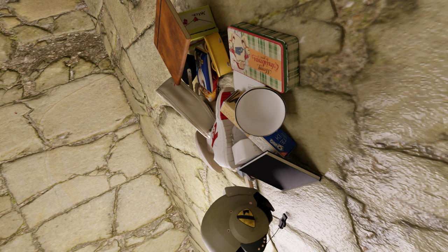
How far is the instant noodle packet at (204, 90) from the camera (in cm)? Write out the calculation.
Edges: (211, 67), (208, 100)
Real span: about 11.0 cm
Apparent span = sqrt((211 - 208)^2 + (100 - 67)^2) = 33 px
Focal length: about 320 px
Distance = focal length * real span / apparent span = 320 * 11.0 / 33 = 106.7 cm
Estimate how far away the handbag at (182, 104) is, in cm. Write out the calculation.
Edges: (158, 87), (210, 137)
Real span: about 24.0 cm
Apparent span = sqrt((210 - 158)^2 + (137 - 87)^2) = 72 px
Distance = focal length * real span / apparent span = 320 * 24.0 / 72 = 106.7 cm
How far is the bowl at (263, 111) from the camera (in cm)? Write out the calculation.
Edges: (235, 111), (286, 111)
Real span: about 11.8 cm
Apparent span = 286 - 235 = 51 px
Distance = focal length * real span / apparent span = 320 * 11.8 / 51 = 74.0 cm
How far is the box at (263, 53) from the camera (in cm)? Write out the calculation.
Edges: (229, 57), (299, 57)
Real span: about 15.7 cm
Apparent span = 299 - 229 = 70 px
Distance = focal length * real span / apparent span = 320 * 15.7 / 70 = 71.8 cm
